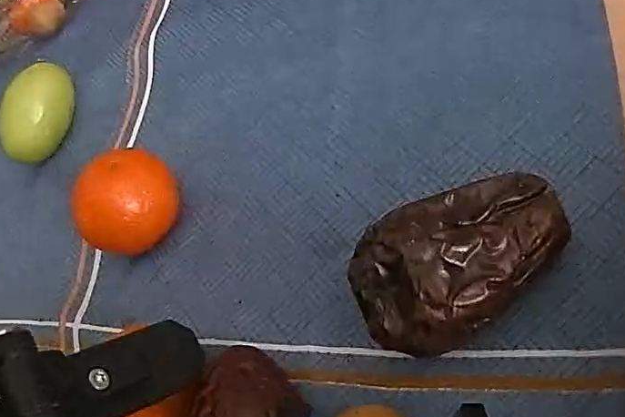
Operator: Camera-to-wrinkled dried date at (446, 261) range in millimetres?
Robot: about 120 millimeters
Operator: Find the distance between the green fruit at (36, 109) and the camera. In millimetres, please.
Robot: about 218 millimeters
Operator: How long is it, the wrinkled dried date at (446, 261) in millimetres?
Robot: about 53 millimeters
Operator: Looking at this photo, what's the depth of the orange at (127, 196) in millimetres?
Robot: about 169 millimeters
